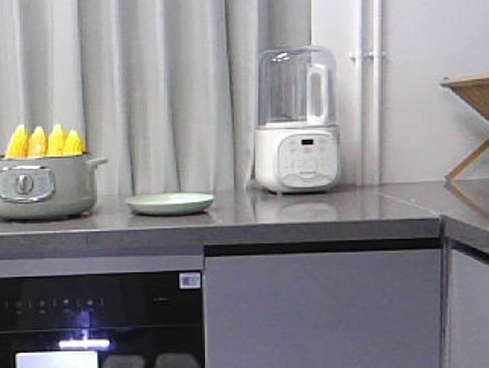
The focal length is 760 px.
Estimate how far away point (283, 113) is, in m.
1.843
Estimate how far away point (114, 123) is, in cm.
204.8
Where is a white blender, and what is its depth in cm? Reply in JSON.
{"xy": [298, 143], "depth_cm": 177.3}
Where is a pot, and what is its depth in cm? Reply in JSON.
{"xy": [25, 189], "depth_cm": 155.0}
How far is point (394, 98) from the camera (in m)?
1.904
